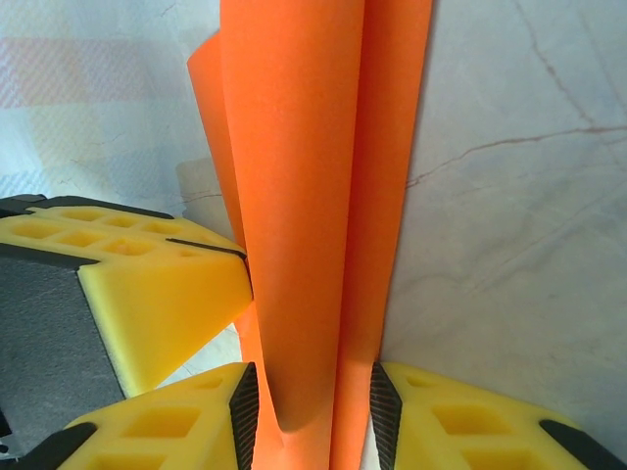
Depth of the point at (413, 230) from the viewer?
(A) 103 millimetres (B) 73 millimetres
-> (B)
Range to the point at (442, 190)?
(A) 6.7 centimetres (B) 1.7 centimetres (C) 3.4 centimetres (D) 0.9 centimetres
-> (A)
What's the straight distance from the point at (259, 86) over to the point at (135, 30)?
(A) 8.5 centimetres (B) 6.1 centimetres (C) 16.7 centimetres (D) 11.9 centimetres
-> (A)
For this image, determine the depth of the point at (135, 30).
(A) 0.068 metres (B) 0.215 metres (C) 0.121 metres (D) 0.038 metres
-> (C)
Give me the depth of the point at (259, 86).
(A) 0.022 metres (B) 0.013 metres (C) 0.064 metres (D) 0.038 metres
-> (C)
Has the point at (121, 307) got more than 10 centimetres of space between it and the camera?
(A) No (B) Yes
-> (A)
